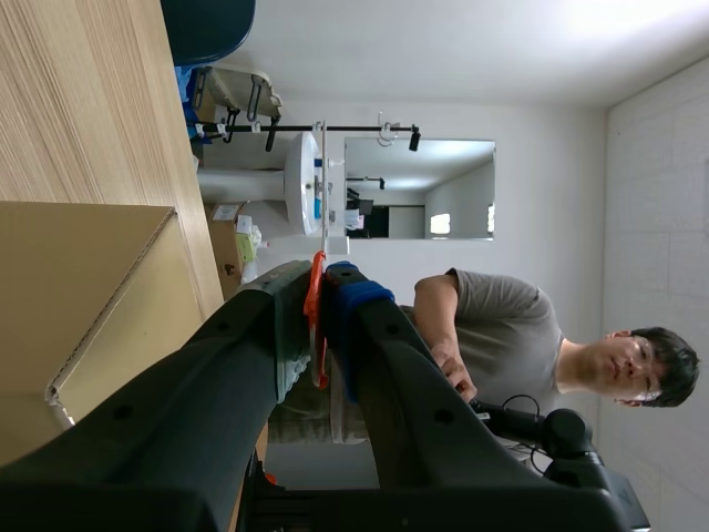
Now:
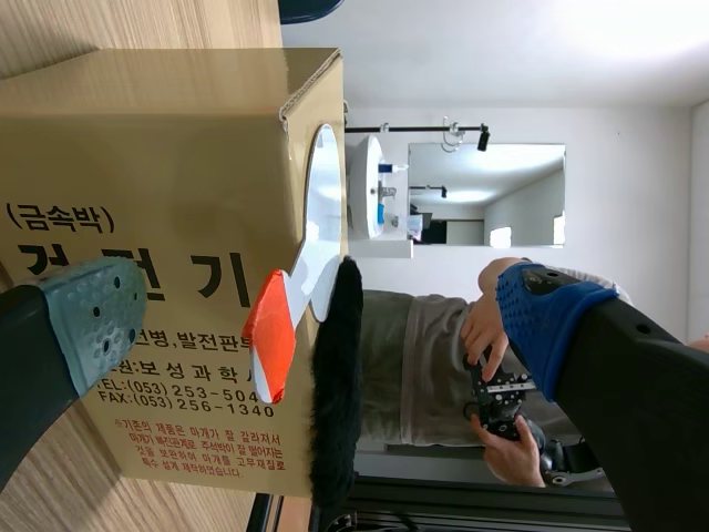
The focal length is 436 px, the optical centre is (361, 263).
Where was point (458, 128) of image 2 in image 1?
[389, 128]
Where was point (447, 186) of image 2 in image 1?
[384, 177]
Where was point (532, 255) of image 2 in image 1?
[464, 248]
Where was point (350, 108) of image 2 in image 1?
[283, 100]
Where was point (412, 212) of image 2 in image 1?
[350, 205]
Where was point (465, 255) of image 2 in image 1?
[404, 249]
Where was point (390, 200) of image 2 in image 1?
[327, 194]
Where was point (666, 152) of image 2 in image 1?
[585, 149]
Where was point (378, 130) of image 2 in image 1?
[310, 128]
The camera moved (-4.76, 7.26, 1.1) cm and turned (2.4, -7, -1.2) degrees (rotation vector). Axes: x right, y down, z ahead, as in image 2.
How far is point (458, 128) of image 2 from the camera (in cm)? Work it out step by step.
Match in image 1: (389, 128)
Lens distortion: small
Corrected for the turn = (389, 128) rotated by (-2.4, 7, 1.2) degrees = (445, 147)
Disparity in y = 147 − 128 = 19 px
Pixels from centre = 147 − 263 = -116 px
Depth = (focal length × move down − pixels from centre × move ahead) / disparity = (436 × 7.26 − (-116) × 1.1) / 19 = (3165.36 − (-127.6)) / 19 = 3292.96 / 19 = 173.3 cm
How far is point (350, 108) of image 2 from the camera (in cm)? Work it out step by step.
Match in image 1: (283, 100)
Lens distortion: small
Corrected for the turn = (283, 100) rotated by (-2.4, 7, 1.2) degrees = (341, 122)
Disparity in y = 122 − 108 = 14 px
Pixels from centre = 122 − 263 = -141 px
Depth = (focal length × move down − pixels from centre × move ahead) / disparity = (436 × 7.26 − (-141) × 1.1) / 14 = (3165.36 − (-155.1)) / 14 = 3320.46 / 14 = 237.2 cm
